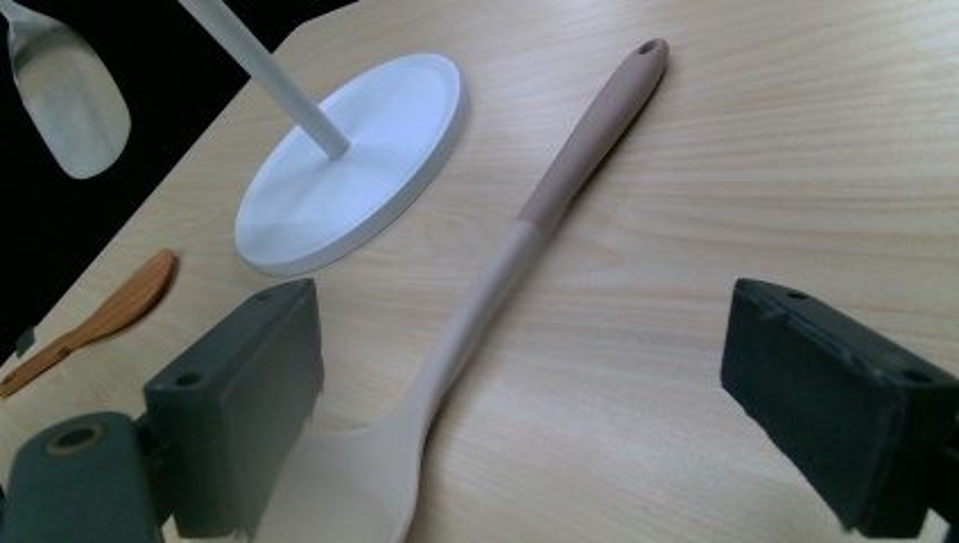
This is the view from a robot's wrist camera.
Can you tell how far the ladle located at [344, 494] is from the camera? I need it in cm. approx. 19.8 cm
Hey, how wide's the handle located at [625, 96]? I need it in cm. approx. 1.8 cm
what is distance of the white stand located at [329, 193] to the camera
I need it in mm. approx. 336 mm
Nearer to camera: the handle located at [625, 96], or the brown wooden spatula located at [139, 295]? the handle
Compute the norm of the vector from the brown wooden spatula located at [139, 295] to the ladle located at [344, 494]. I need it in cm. approx. 32.5 cm
